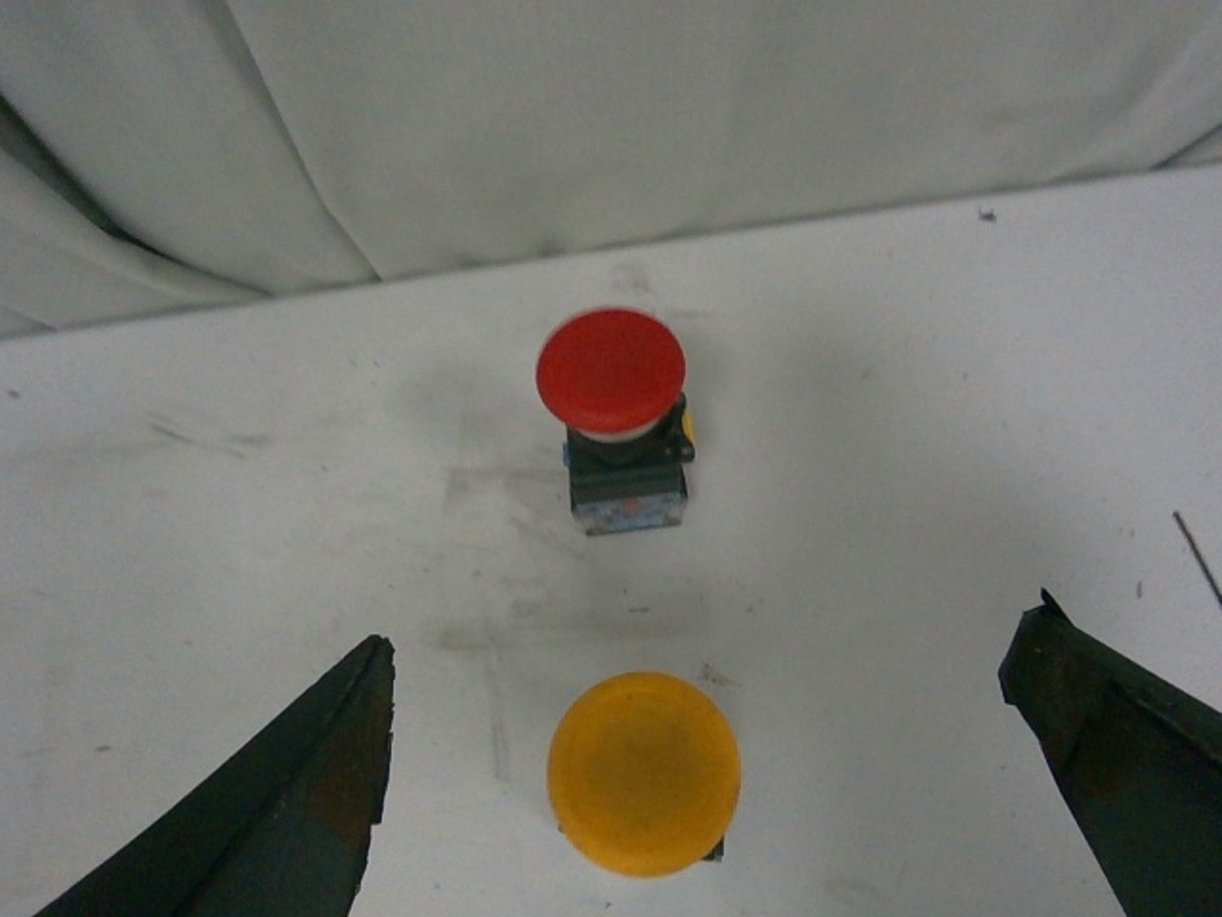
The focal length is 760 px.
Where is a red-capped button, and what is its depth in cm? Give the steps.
Location: (608, 373)
Edge pixels: (537, 371), (684, 371)
Size in the image = 684 - 537 = 147 px
Actual size ≈ 3.6 cm
Depth = focal length × actual size / size in the image = 760 × 3.6 / 147 = 18.6 cm
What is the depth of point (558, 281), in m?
0.297
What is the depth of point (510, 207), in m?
0.267
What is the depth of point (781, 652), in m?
0.225
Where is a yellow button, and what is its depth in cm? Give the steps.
Location: (642, 763)
Edge pixels: (644, 673), (644, 875)
Size in the image = 875 - 673 = 202 px
Actual size ≈ 3.7 cm
Depth = focal length × actual size / size in the image = 760 × 3.7 / 202 = 13.9 cm
